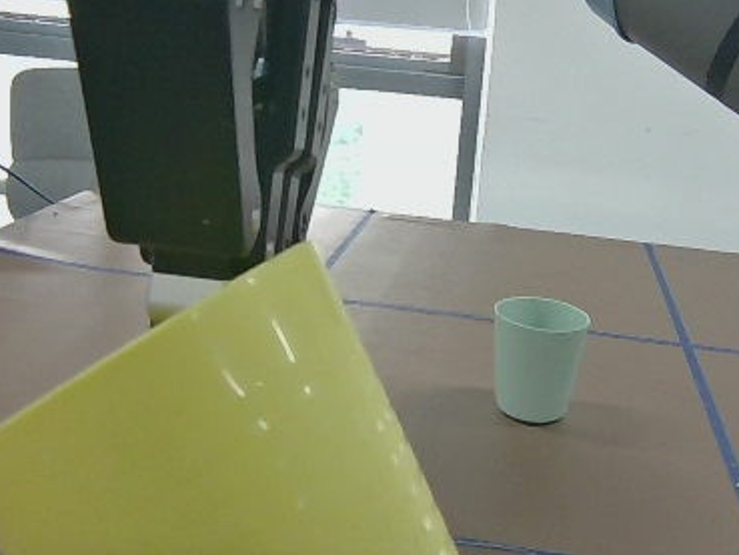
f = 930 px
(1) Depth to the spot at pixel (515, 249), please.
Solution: ~121.6 cm.
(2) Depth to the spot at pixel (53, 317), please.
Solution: ~88.5 cm.
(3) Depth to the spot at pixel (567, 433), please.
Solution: ~73.5 cm.
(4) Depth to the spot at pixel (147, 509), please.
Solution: ~15.5 cm.
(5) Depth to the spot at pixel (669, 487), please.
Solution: ~66.9 cm.
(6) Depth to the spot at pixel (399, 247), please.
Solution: ~118.4 cm.
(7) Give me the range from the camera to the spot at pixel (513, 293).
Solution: ~104.2 cm.
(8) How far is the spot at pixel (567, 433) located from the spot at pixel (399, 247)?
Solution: ~49.2 cm.
